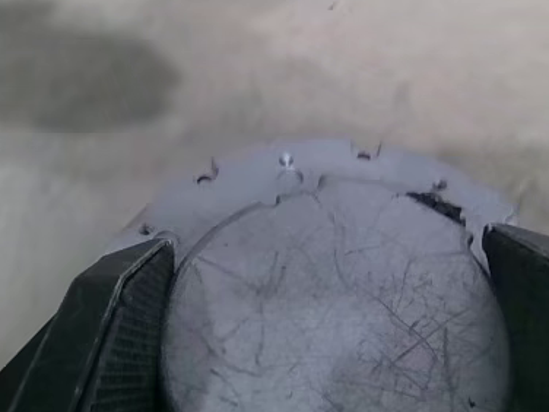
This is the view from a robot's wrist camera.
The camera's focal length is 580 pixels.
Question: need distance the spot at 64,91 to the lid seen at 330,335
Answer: 11.9 cm.

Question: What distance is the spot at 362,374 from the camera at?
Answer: 8.7 cm.

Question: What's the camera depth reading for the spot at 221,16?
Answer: 17.5 cm.

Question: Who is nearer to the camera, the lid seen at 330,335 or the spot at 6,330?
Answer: The lid seen at 330,335.

